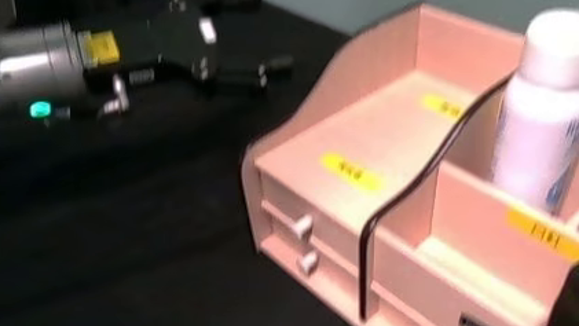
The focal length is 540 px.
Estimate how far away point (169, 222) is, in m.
0.46
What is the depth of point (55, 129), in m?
0.57
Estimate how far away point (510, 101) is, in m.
0.28
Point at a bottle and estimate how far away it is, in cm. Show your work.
Location: (549, 95)
Endpoints: (521, 198), (572, 10)
Size in pixels = sqrt((572 - 521)^2 + (198 - 10)^2) = 195 px
True size ≈ 10.1 cm
Distance from the camera = focal length * true size / size in pixels = 540 * 10.1 / 195 = 28.0 cm
